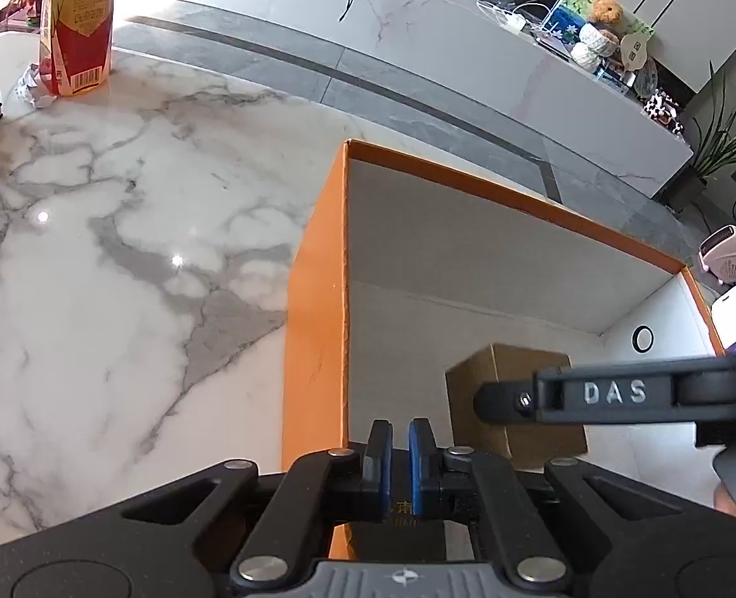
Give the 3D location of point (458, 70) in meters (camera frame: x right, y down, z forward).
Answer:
(0.304, -0.803, 1.504)

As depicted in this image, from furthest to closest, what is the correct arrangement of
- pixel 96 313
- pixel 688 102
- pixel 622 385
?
pixel 688 102 → pixel 96 313 → pixel 622 385

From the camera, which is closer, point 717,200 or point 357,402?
point 357,402

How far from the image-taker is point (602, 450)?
1.089ft

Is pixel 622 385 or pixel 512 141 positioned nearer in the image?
pixel 622 385

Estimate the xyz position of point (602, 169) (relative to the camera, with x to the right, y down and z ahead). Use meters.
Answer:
(0.944, -0.537, 1.711)

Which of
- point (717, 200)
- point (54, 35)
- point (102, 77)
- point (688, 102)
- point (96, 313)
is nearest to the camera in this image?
point (96, 313)

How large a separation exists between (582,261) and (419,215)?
0.133 meters

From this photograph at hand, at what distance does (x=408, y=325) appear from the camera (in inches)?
13.09

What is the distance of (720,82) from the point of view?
1491mm

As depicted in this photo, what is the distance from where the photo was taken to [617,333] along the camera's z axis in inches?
15.18

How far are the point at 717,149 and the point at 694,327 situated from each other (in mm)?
1906

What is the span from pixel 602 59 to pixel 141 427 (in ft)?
6.070

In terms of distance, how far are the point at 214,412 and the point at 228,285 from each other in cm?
8.8

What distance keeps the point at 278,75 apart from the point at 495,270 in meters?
1.161

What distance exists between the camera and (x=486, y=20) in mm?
1343

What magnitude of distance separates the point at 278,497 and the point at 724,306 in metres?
0.686

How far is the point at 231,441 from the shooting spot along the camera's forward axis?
245mm

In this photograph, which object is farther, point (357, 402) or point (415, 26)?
point (415, 26)

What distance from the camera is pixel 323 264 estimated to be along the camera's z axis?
21.4cm

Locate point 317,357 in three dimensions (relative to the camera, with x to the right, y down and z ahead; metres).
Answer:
(-0.021, 0.024, 0.195)

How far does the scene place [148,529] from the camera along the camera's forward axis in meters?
0.065

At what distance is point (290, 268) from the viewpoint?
303 millimetres
